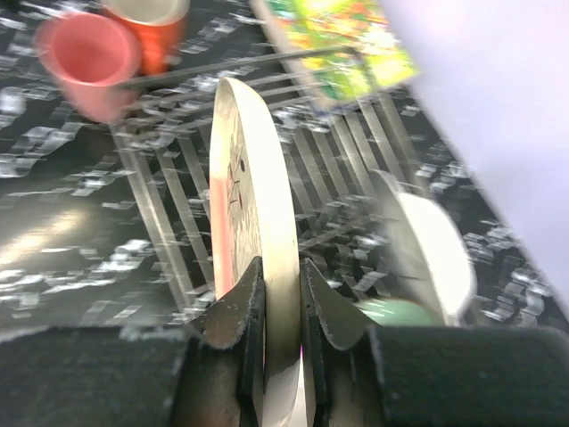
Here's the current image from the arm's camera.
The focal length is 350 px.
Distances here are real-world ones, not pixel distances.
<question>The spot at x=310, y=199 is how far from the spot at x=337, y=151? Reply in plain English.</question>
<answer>I get 9.1 centimetres.</answer>
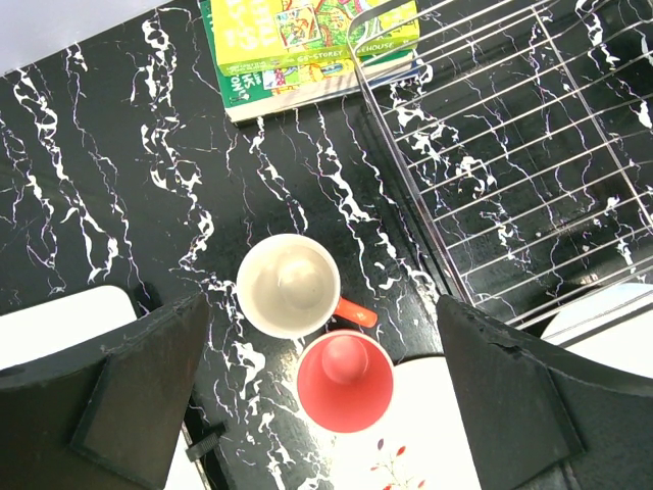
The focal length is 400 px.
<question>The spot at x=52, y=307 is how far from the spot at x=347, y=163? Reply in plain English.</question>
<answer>I get 31.5 centimetres.</answer>
